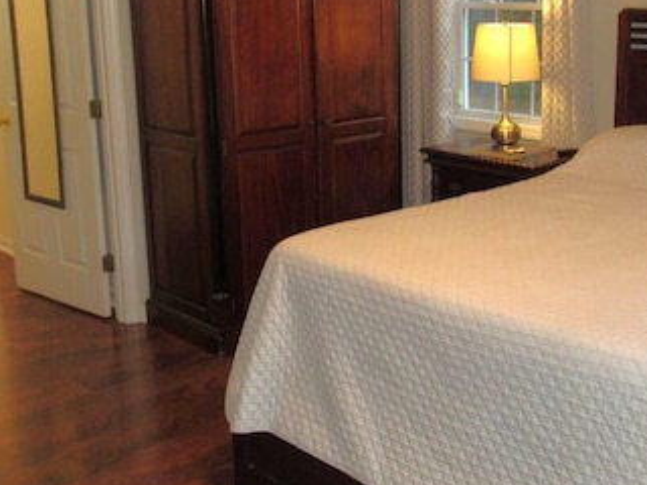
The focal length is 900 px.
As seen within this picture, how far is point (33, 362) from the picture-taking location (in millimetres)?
4076

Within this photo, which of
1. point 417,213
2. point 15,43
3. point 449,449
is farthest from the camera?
point 15,43

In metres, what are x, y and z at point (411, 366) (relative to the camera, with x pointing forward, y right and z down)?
(2.24, 0.22, 0.31)

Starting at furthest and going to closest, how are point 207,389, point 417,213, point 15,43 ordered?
point 15,43
point 207,389
point 417,213

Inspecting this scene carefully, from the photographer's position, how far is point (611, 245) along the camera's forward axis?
2.50 metres

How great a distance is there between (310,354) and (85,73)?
2258 millimetres

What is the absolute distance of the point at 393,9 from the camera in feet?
14.3

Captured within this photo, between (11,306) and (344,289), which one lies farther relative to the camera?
(11,306)

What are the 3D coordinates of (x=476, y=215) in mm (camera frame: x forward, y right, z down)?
(2892, 496, -89)

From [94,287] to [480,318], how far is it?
9.52 feet

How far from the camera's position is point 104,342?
14.0 feet

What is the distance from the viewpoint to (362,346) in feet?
7.79

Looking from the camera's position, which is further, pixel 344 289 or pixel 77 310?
pixel 77 310

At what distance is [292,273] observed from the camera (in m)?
2.58

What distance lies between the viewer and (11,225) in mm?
5732

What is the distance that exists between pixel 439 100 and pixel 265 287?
89.5 inches

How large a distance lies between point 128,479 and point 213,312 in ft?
3.73

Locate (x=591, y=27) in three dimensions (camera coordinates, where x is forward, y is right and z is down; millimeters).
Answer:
(3965, 1219, -980)

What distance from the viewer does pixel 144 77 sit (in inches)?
165

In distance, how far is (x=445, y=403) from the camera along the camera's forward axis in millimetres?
2172

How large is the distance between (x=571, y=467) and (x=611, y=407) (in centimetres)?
19

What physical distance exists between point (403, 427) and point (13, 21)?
130 inches
